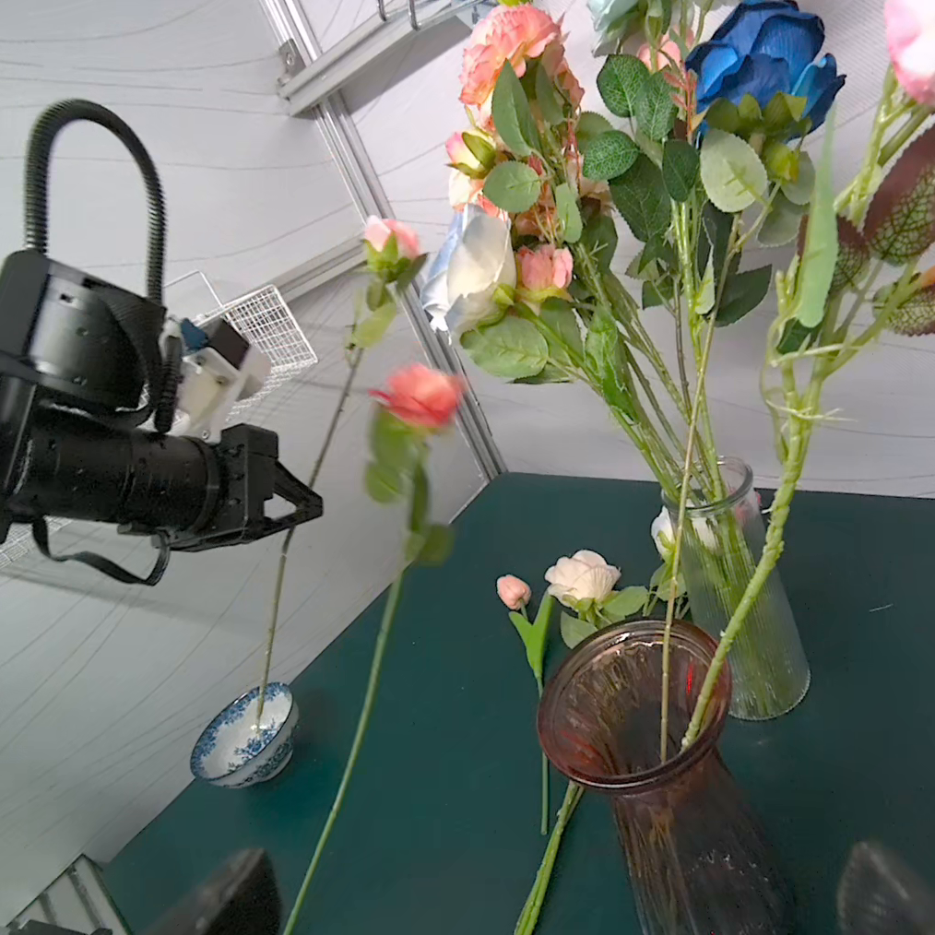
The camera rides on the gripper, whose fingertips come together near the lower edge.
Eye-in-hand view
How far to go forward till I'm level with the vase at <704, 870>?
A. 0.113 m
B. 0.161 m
B.
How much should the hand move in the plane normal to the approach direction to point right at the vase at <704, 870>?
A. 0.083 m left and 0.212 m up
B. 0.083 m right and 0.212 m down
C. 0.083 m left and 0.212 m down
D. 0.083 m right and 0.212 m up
B.
